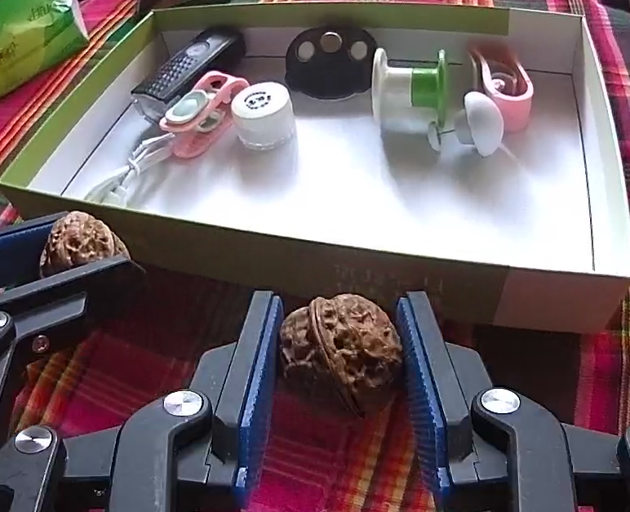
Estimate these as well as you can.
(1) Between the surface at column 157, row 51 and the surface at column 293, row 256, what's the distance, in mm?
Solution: approx. 192 millimetres
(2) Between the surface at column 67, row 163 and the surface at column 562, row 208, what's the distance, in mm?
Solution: approx. 226 millimetres
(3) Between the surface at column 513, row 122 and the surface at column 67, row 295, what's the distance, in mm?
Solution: approx. 181 millimetres
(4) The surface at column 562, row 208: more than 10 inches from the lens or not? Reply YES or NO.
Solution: NO
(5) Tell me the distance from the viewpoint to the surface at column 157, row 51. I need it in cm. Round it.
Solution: approx. 27 centimetres
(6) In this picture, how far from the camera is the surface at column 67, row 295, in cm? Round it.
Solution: approx. 12 centimetres
